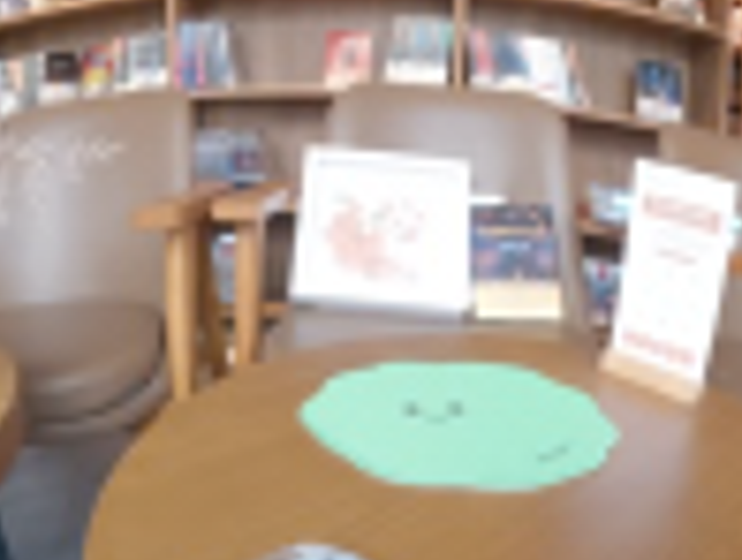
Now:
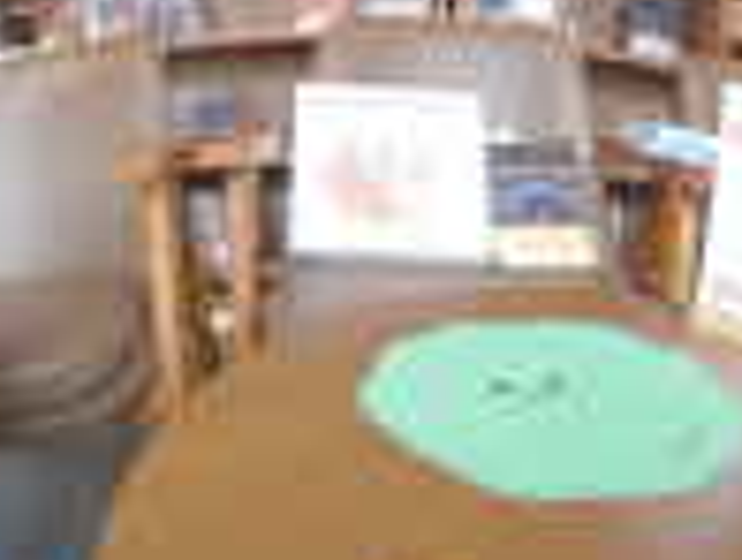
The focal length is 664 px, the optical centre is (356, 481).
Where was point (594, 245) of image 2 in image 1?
[563, 300]
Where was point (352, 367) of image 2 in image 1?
[302, 389]
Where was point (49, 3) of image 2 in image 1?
[95, 43]
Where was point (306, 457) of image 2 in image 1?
[253, 449]
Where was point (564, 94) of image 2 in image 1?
[547, 161]
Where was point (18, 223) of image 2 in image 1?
[58, 253]
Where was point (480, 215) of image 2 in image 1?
[462, 271]
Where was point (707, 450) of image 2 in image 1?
[569, 460]
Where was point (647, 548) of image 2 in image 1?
[485, 522]
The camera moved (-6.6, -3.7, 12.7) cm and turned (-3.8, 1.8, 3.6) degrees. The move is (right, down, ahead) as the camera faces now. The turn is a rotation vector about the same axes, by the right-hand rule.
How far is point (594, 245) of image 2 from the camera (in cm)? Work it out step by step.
Match in image 1: (563, 300)
Lens distortion: too large to triangulate
Estimated depth ≈ 92.4 cm
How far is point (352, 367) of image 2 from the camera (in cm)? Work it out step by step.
Match in image 1: (302, 389)
Lens distortion: small
Corrected for the turn = (302, 389) rotated by (3.8, -1.8, -3.6) degrees = (273, 348)
Disparity in x = 273 - 352 = -79 px
Pixels from centre = 273 - 356 = -83 px
Depth = (focal length × move right - pixels from centre × move ahead) / disparity = (664 × (-6.6) - (-83) × 12.7) / (-79) = (-4382.4 - (-1054.1)) / (-79) = -3328.3 / (-79) = 42.1 cm
